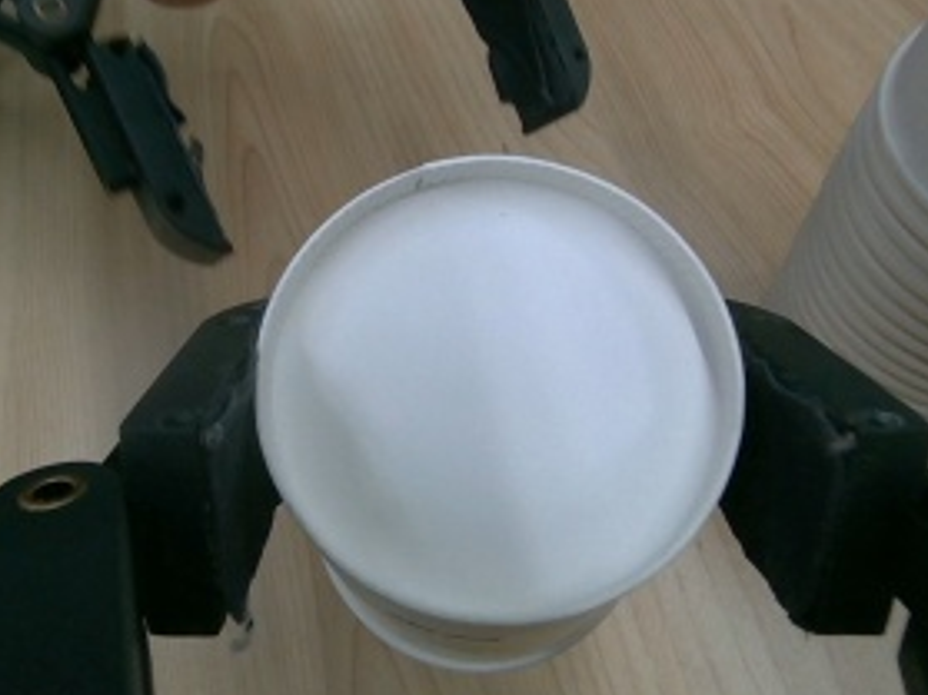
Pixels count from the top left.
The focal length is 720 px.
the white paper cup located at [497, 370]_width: 5.4 centimeters.
